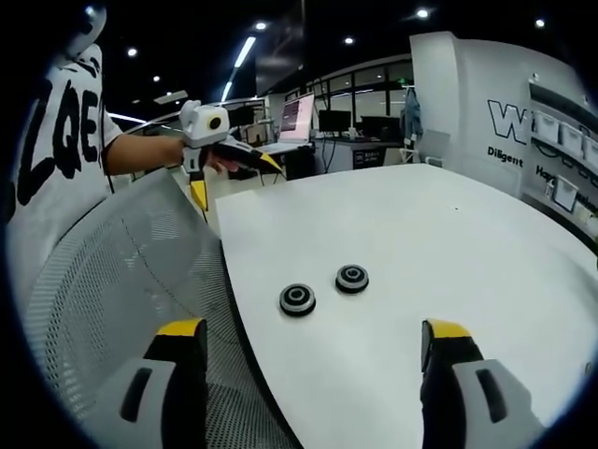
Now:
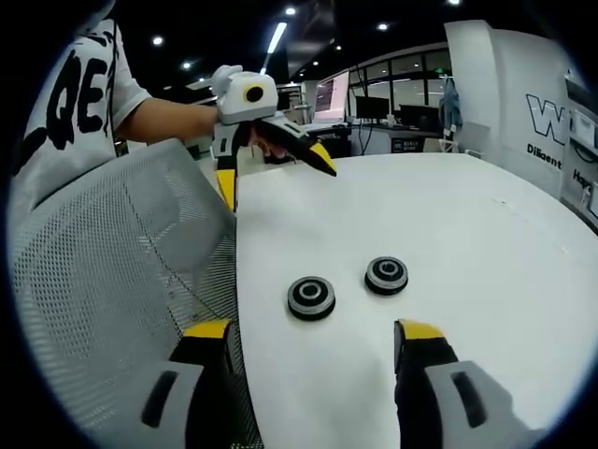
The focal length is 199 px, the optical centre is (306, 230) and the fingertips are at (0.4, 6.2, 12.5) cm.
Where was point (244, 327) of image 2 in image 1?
[249, 327]
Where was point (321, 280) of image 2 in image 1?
[304, 286]
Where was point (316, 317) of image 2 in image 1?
[302, 313]
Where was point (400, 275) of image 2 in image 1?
[362, 277]
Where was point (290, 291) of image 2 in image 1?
[281, 295]
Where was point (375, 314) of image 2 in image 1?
[346, 308]
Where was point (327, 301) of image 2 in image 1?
[310, 301]
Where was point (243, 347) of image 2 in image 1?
[251, 344]
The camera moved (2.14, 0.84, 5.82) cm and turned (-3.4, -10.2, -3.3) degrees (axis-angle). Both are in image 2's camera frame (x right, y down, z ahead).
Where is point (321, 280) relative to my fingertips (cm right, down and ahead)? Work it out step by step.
Same point in image 1: (304, 286)
Lens distortion: too large to triangulate
Depth by eye ≈ 18.4 cm
Right of the camera = (x - centre x) · depth / focal length = (321 - 306) · 18.4 / 199 = 1.4 cm
Down from the camera = (y - centre y) · depth / focal length = (280 - 230) · 18.4 / 199 = 4.6 cm
From the fingertips = (right, down, depth) - fingertips = (1.4, 4.6, 18.4) - (0.4, 6.2, 12.5) = (1.0, -1.6, 5.9) cm
Would closing now pinch that exact spot? no
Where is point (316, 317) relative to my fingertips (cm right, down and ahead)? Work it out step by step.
Same point in image 1: (302, 313)
Lens distortion: too large to triangulate
Depth by eye ≈ 16.0 cm
Right of the camera ≈ 0.8 cm
Down from the camera ≈ 7.5 cm
From the fingertips = (right, down, depth) - fingertips = (0.8, 7.5, 16.0) - (0.4, 6.2, 12.5) = (0.4, 1.3, 3.5) cm
Would closing now pinch that exact spot? no
